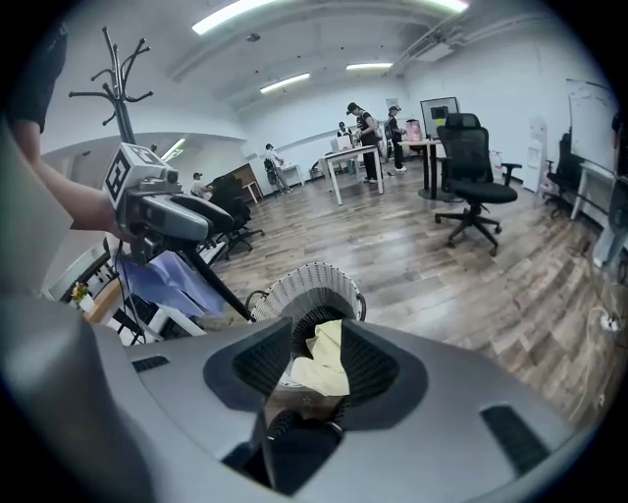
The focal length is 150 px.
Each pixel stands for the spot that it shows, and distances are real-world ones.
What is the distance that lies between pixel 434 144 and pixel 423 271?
1.495 metres

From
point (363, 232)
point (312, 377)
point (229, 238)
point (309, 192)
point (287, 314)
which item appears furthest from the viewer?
point (309, 192)

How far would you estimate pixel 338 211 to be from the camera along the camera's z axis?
6.795 ft

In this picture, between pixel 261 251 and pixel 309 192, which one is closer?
pixel 261 251

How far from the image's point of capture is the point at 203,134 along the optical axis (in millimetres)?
2090

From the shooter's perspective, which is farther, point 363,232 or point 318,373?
point 363,232

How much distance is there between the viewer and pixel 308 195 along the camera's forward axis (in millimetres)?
3427

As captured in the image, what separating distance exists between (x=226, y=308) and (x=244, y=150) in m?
5.263

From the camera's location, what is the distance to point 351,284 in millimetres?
480

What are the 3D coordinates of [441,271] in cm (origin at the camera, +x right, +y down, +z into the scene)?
(83.0, 14.5, 80.6)

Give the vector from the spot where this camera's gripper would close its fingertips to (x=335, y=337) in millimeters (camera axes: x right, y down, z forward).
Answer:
(57, 177, 248)

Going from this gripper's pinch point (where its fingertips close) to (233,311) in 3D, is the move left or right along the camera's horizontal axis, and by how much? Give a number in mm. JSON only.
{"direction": "left", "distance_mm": 679}

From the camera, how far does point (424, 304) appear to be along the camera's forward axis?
2.286 feet

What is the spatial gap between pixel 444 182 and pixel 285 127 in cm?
495.0

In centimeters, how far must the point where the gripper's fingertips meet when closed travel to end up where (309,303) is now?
64.3

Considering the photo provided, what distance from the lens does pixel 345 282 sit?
1.717ft

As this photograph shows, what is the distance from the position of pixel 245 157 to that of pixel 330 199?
3959 millimetres

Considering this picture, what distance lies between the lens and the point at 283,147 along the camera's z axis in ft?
14.099

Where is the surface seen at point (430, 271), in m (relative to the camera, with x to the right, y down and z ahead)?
(0.763, 0.146, 0.841)

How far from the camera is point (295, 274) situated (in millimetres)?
610

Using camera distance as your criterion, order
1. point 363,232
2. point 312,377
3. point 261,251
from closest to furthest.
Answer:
1. point 312,377
2. point 363,232
3. point 261,251

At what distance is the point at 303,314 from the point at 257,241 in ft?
5.420

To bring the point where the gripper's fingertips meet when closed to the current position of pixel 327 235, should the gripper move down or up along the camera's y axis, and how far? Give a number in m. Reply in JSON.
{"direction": "up", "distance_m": 0.214}

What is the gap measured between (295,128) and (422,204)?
4542 mm

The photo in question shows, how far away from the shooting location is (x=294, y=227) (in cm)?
206.9

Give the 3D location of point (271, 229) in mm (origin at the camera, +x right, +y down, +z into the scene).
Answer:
(-714, -327, 2294)
